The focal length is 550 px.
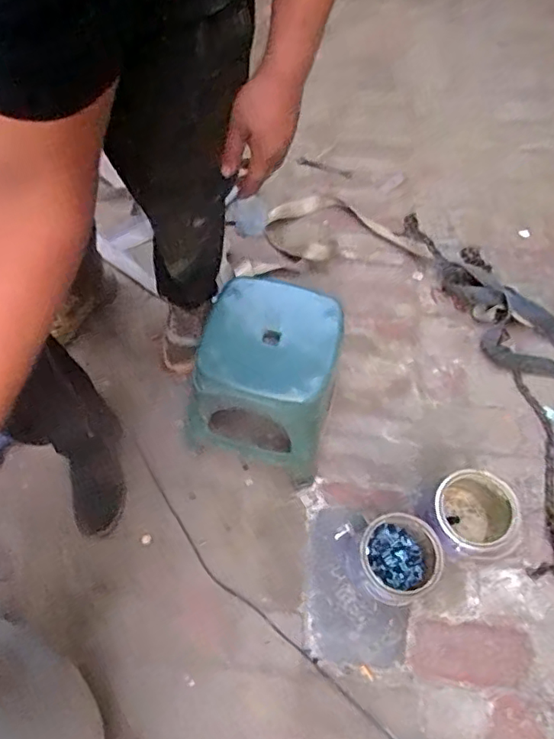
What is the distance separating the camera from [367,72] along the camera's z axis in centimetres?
199.1

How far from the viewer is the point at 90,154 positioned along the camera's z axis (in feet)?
1.24

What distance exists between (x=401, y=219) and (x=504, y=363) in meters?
0.52

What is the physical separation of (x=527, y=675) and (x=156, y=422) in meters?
0.93

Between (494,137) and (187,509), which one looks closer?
(187,509)

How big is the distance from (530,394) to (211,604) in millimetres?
902

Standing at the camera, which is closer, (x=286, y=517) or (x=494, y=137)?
(x=286, y=517)

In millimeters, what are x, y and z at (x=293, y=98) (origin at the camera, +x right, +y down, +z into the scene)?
(16, -315, 672)

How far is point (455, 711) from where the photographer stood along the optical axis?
1.07 m

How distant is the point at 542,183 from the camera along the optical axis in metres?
1.83

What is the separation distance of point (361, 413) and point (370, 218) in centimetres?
59.8

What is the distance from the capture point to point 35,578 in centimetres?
108.0

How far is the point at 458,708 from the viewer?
1.07m

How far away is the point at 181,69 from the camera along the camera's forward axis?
67.3 centimetres

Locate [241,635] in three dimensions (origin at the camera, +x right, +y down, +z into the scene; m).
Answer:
(-0.074, 0.542, 1.089)

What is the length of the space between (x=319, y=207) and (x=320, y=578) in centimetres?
97.5

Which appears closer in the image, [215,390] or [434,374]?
[215,390]

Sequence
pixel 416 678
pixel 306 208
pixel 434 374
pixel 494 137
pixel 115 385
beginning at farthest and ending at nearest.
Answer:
pixel 494 137 > pixel 306 208 > pixel 434 374 > pixel 115 385 > pixel 416 678

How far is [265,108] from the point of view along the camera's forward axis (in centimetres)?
67.2

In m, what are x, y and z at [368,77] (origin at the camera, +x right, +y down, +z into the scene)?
(0.305, -0.990, 1.985)

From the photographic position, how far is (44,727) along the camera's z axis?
2.296 ft

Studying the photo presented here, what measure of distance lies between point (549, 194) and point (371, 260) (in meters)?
0.66

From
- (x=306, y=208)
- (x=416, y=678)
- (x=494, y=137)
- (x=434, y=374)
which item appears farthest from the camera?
(x=494, y=137)
